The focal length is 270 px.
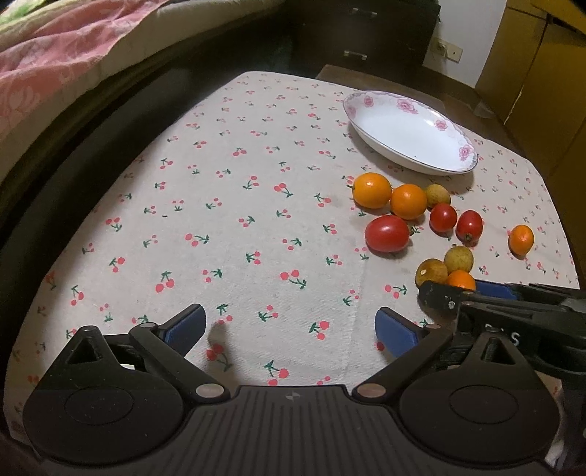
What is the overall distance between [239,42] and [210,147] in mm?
417

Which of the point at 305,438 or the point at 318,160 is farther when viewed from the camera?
the point at 318,160

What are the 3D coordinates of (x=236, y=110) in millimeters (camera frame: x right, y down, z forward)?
(-75, -182, 327)

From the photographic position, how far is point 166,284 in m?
0.185

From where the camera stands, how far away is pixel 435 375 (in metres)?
0.061

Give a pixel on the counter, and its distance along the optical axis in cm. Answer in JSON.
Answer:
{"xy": [219, 219], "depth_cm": 22.4}

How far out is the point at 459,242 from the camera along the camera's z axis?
9.49 inches

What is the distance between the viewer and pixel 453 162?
0.305m

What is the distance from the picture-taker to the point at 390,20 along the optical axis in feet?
2.405

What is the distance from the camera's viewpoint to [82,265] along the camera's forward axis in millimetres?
180

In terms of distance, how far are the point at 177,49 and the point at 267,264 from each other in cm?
35.4

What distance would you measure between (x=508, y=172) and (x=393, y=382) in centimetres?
46.1

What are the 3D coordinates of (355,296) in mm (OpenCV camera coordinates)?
(47, 37, 199)

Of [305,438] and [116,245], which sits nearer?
[305,438]

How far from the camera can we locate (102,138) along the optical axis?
0.220 metres

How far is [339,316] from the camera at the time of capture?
18.9 centimetres

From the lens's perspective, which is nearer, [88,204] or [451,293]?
[451,293]

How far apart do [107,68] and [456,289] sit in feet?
1.217
